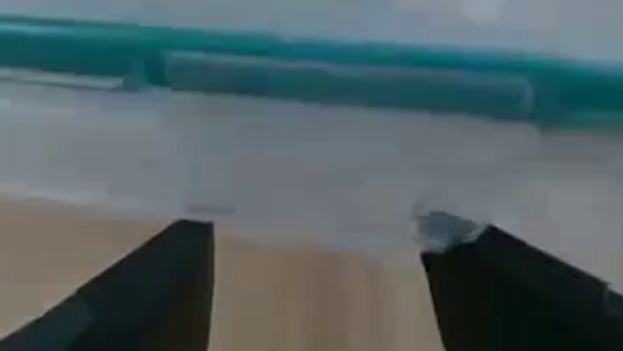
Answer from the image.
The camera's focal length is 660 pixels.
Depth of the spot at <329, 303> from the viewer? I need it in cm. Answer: The camera is separated from the spot at <329, 303> by 15.2 centimeters.
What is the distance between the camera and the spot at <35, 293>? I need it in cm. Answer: From the lens, the spot at <35, 293> is about 15.7 centimeters away.
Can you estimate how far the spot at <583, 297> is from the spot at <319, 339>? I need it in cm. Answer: Straight-line distance, the spot at <319, 339> to the spot at <583, 297>: 7.9 centimeters.
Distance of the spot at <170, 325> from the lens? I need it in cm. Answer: The camera sees the spot at <170, 325> at a depth of 7.2 centimeters.
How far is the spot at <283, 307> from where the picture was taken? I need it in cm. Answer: Measured from the camera, the spot at <283, 307> is 15.1 centimeters away.
